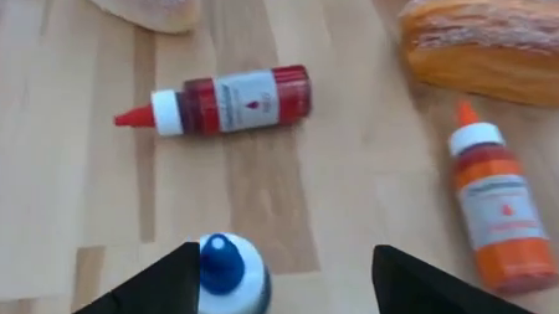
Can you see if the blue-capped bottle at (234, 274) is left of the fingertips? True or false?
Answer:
True.
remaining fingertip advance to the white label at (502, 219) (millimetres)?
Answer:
92 mm.
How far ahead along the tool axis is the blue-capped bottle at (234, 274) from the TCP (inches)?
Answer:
0.4 in.
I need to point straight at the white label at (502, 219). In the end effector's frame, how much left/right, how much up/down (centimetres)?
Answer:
Right 11.9 cm; down 2.9 cm.
